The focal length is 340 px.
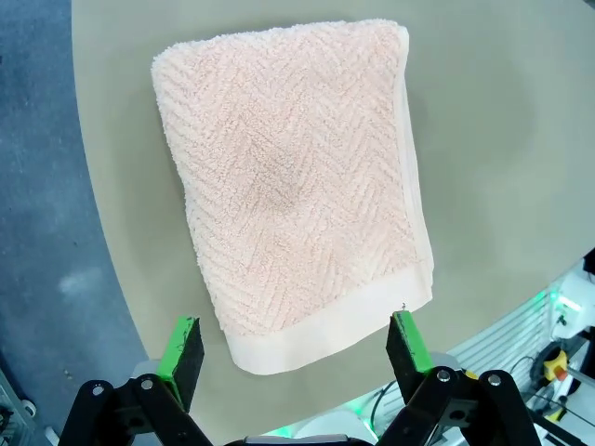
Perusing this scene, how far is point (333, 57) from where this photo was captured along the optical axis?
213 mm

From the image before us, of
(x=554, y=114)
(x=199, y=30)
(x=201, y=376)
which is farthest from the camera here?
(x=554, y=114)

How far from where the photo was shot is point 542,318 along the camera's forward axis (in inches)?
30.04

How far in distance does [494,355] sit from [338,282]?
69.9 cm

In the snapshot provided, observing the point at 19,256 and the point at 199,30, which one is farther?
the point at 19,256

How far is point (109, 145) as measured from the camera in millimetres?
233

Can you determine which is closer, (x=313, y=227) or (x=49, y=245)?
(x=313, y=227)

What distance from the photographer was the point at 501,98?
36.7 centimetres

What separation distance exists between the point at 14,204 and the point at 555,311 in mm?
1804

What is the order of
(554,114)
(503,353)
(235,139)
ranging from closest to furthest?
(235,139)
(554,114)
(503,353)

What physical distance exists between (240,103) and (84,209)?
42.91 inches

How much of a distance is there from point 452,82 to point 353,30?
7.37 inches

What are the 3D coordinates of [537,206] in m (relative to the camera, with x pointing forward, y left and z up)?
(0.435, -0.378, 0.034)

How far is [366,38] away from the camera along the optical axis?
211mm

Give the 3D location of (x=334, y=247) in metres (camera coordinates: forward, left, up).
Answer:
(0.254, -0.028, -0.015)

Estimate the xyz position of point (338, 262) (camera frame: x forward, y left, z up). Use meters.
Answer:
(0.259, -0.032, -0.027)

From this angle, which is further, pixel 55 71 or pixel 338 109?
pixel 55 71

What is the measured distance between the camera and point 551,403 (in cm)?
82.6

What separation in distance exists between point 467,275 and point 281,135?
315mm

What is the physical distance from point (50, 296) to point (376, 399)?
3.850ft

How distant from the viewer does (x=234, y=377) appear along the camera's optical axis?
30.9 centimetres

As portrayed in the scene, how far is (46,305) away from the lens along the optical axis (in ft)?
3.347

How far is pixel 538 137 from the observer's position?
16.16 inches
